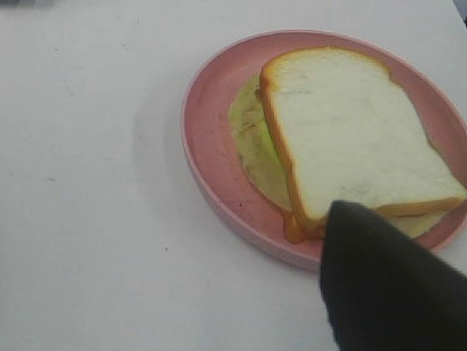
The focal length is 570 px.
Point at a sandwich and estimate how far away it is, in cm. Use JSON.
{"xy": [348, 135], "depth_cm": 38.1}
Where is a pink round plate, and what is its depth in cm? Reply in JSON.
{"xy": [208, 143], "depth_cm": 42.5}
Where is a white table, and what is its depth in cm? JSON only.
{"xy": [81, 130], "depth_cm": 43.8}
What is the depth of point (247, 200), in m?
0.40
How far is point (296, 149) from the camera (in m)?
0.37
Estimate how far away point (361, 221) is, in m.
0.11
